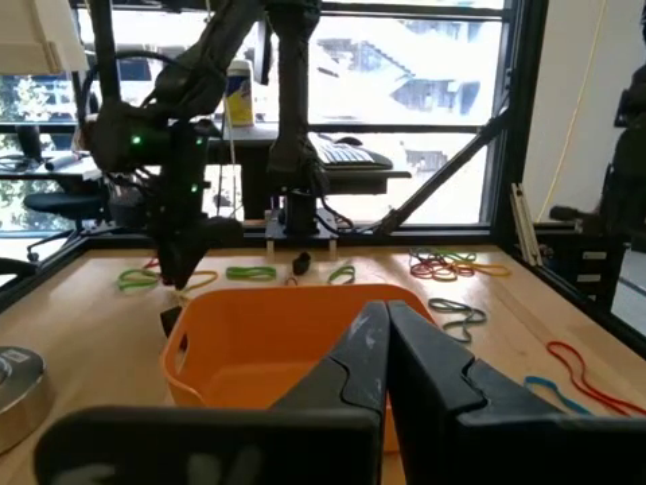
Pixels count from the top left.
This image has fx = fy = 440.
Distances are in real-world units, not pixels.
Can you estimate how far the spot at (370,120) is from the spot at (139,187)? A rough figure will do.
109 in or so.
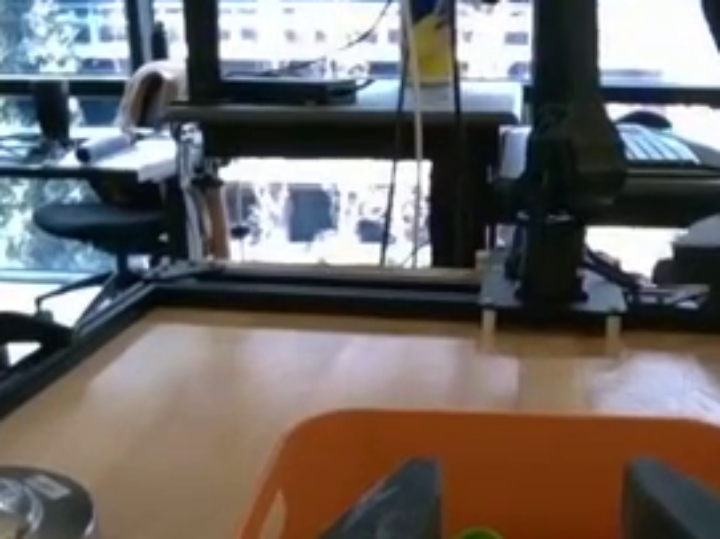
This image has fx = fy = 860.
Can you estimate how far the spot at (224,83) is from the spot at (123,144)? A rough figure will do.
47 in or so.
